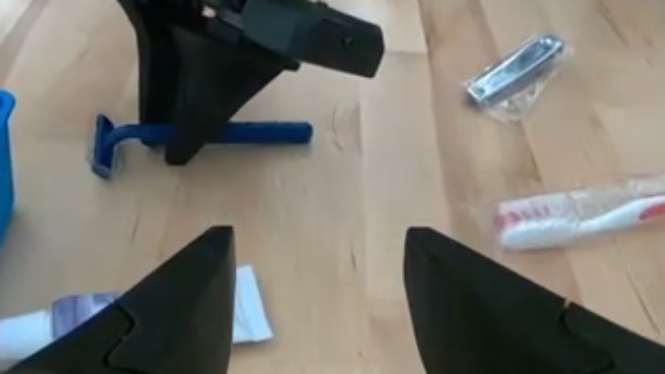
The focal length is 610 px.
Q: What is the depth value of point (492,51)?
A: 40.9 cm.
Q: What's the spatial distance between point (282,131) and point (609,46)?
A: 24.2 cm.
Q: ok so point (282,131) and point (208,59), which one is further away from the camera in this shot
A: Point (282,131).
Q: How far back from the lens is point (541,172)?
A: 33.0 cm.
Q: Which one's nearer, point (609,46) or point (310,191)?
A: Point (310,191).
Q: Point (565,312) is less than 10 cm from camera, true? Write 1 for yes and 0 for no.
A: 1
